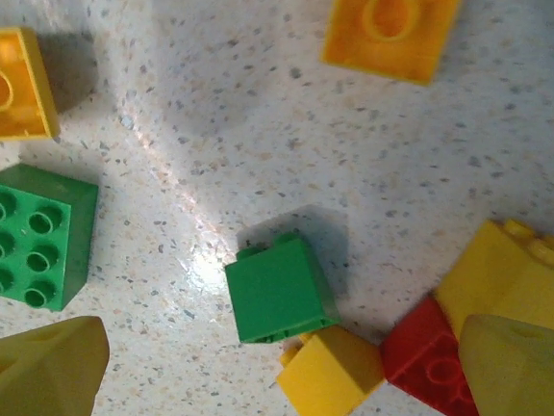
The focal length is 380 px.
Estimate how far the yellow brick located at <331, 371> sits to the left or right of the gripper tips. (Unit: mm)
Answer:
20 millimeters to the right
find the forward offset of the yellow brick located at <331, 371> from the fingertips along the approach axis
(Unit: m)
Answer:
0.032 meters
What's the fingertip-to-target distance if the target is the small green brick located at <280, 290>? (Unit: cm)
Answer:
3.8 centimeters
